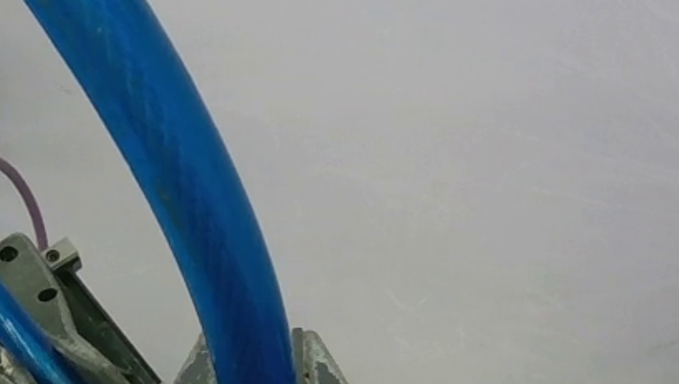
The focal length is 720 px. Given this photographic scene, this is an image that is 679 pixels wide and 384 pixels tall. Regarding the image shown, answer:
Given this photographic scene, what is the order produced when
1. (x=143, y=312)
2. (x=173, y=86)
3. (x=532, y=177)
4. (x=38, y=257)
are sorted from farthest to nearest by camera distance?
(x=143, y=312) > (x=532, y=177) > (x=38, y=257) > (x=173, y=86)

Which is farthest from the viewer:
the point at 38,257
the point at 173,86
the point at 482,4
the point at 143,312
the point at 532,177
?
the point at 143,312

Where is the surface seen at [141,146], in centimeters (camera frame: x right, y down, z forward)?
(-2.5, -0.6, 9.0)

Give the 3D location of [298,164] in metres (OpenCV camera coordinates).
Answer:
(-0.037, -0.023, 0.642)

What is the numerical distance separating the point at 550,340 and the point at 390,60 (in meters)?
0.314

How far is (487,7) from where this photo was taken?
60.1 centimetres

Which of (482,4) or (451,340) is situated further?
(451,340)

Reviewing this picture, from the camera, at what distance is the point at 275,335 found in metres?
0.102

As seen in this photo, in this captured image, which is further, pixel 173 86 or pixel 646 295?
pixel 646 295

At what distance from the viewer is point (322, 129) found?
24.87 inches

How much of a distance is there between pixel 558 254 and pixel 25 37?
51.1 centimetres

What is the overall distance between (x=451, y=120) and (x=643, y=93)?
15.7cm

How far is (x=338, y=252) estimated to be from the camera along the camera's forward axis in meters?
0.672

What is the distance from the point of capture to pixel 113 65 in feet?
0.285

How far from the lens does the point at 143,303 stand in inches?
27.15

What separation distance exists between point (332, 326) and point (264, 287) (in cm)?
61.1

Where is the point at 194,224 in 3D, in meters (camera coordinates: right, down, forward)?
(-0.019, 0.004, 0.093)

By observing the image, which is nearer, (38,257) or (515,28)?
(38,257)

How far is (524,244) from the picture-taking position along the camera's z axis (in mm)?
670

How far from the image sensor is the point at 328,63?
61.3 centimetres

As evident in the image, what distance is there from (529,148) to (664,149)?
114 millimetres

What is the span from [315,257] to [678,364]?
370 millimetres

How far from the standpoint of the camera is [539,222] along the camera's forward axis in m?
0.663
